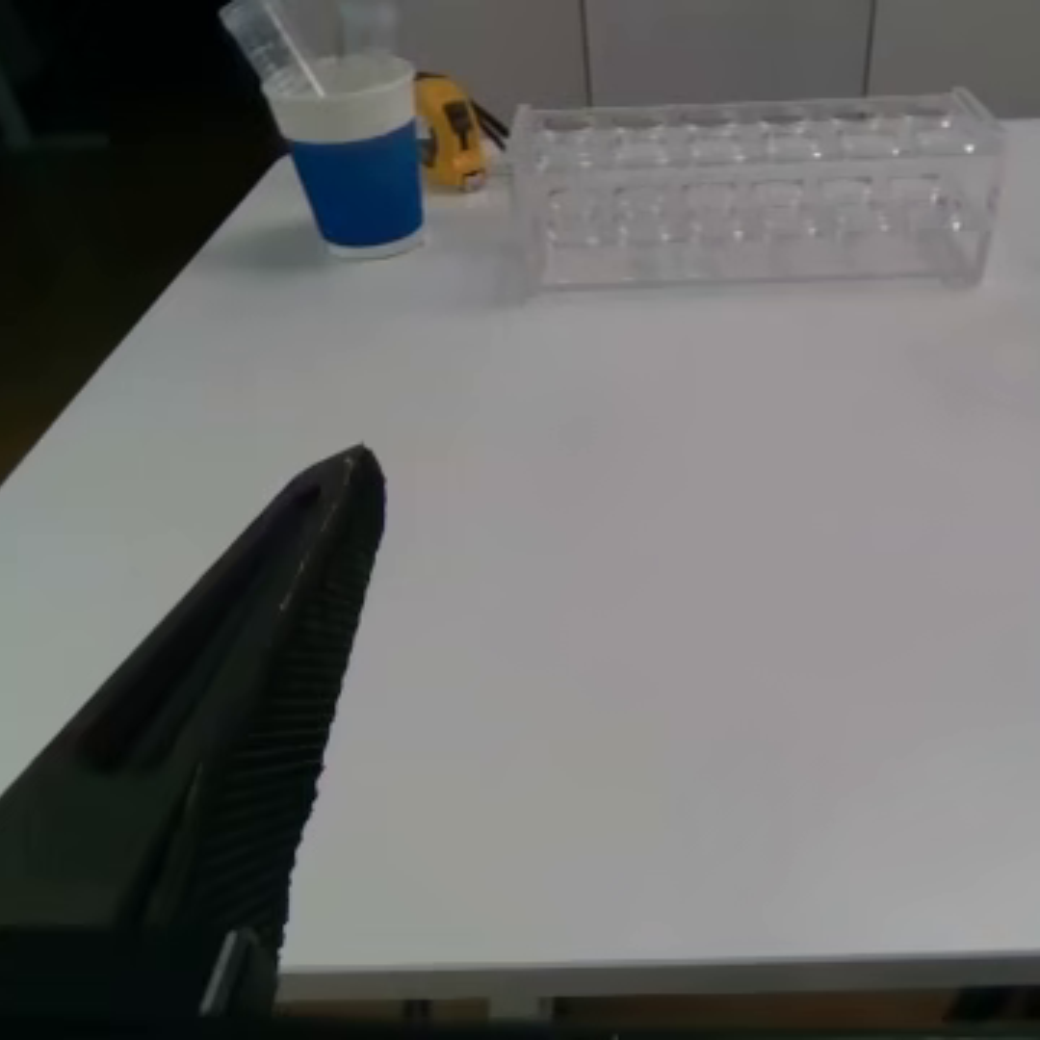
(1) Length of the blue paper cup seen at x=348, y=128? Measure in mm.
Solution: 101 mm, roughly.
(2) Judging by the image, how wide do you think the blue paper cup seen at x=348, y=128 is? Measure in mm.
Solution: I'd estimate 62 mm.
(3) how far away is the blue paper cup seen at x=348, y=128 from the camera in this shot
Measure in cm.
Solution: The blue paper cup seen at x=348, y=128 sits about 47 cm away.
